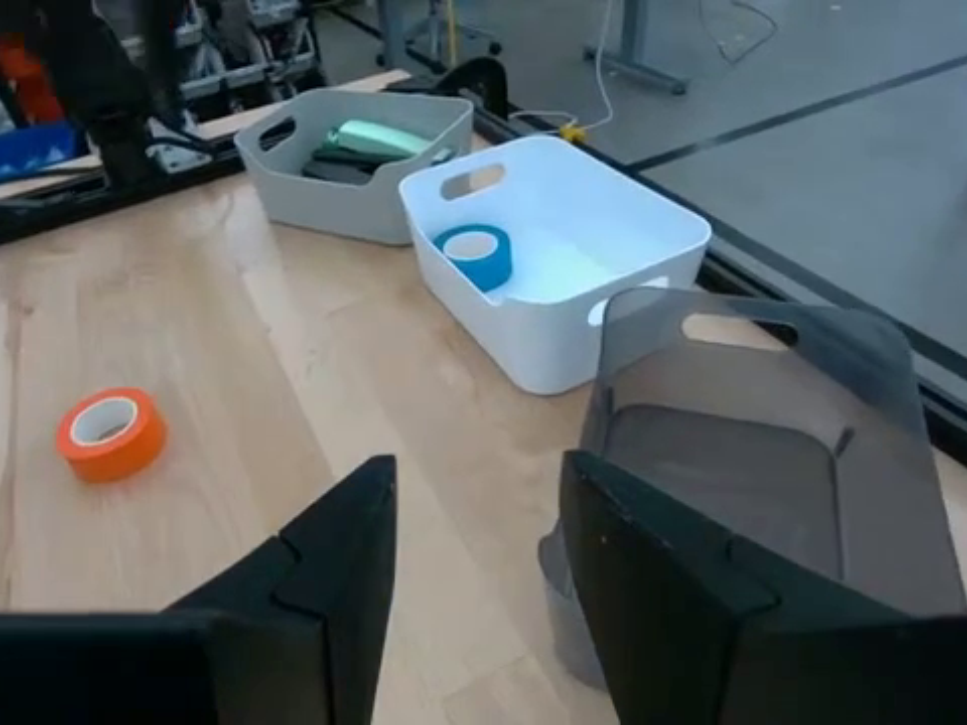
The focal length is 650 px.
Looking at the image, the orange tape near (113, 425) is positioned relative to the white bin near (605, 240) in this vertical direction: down.
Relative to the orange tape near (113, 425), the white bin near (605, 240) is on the right in the image.
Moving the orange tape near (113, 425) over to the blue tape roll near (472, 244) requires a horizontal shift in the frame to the right.
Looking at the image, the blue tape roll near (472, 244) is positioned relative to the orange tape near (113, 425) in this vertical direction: up.
